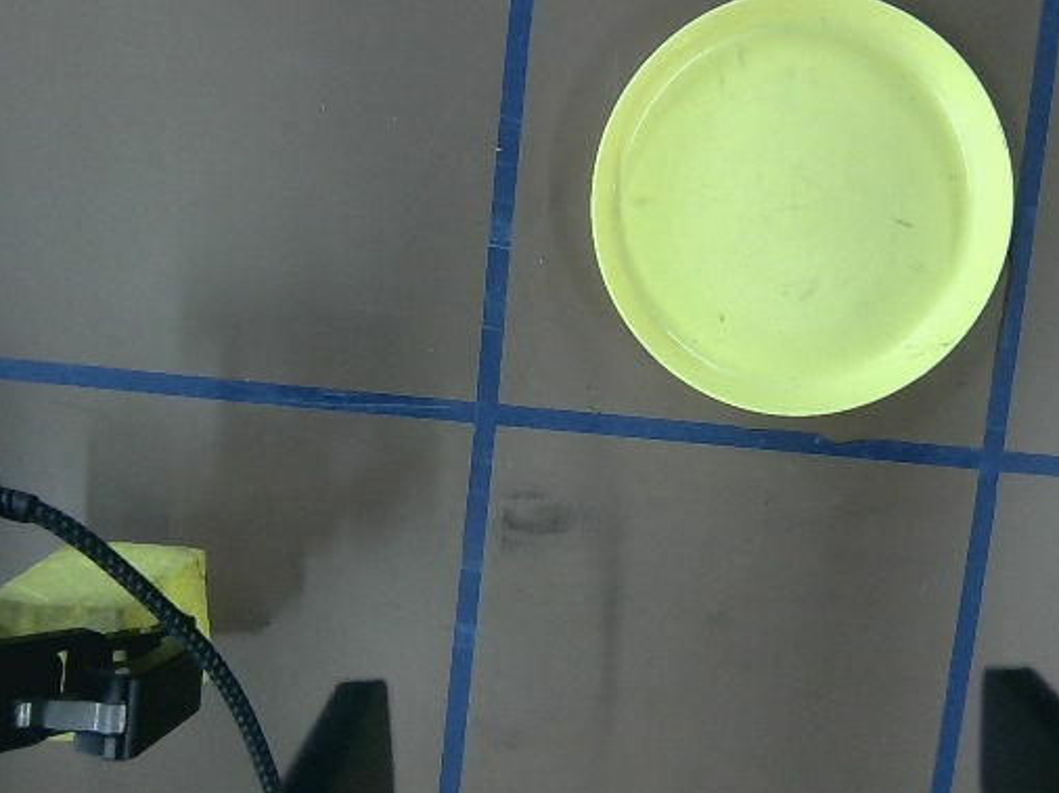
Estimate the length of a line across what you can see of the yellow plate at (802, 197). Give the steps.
Physical size ≈ 18.5 cm
Edge pixels: (593, 200), (1011, 200)
Size in the image = 1011 − 593 = 418 px
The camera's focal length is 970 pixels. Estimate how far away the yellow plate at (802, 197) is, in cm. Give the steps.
Distance from the camera = focal length × physical size ÷ size in the image = 970 × 18.5 ÷ 418 = 42.9 cm
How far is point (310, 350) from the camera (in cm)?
44.1
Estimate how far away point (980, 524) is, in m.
0.46
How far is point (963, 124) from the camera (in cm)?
42.8
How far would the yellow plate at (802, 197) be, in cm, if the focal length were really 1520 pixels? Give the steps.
Distance from the camera = focal length × physical size ÷ size in the image = 1520 × 18.5 ÷ 418 = 67.3 cm
